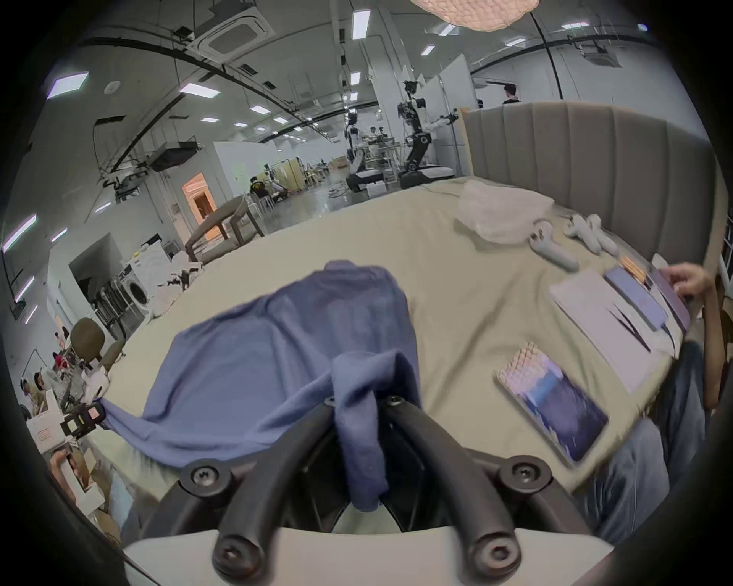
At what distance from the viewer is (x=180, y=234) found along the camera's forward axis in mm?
5358

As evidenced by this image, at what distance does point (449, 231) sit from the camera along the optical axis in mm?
518

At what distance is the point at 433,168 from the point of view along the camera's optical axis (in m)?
2.299

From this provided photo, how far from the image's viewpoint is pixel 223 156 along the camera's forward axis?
16.297 feet

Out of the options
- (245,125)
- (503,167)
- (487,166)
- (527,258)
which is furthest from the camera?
(245,125)

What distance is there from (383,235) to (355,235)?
102mm

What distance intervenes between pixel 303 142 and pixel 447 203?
301.63 inches

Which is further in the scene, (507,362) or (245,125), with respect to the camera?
(245,125)

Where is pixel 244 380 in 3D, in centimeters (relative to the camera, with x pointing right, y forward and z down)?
(-20.2, 30.3, 14.4)

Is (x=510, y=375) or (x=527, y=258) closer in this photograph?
(x=510, y=375)

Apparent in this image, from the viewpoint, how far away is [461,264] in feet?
1.291

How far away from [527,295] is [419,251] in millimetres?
252

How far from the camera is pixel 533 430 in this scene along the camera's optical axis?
146 mm

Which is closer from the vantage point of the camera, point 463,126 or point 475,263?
point 475,263

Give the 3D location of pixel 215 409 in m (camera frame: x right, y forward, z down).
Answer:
(-0.246, 0.264, 0.188)

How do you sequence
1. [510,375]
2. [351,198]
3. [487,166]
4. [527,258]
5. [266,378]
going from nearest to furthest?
[510,375], [266,378], [527,258], [487,166], [351,198]

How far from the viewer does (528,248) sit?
371 mm

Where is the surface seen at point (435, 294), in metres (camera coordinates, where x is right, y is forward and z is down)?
(0.114, 0.348, 0.002)

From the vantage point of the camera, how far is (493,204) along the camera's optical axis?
439 mm

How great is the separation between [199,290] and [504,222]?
1082mm

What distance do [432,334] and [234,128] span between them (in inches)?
337.09

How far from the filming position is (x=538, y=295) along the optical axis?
0.901 feet

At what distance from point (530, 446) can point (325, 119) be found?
8.385 metres
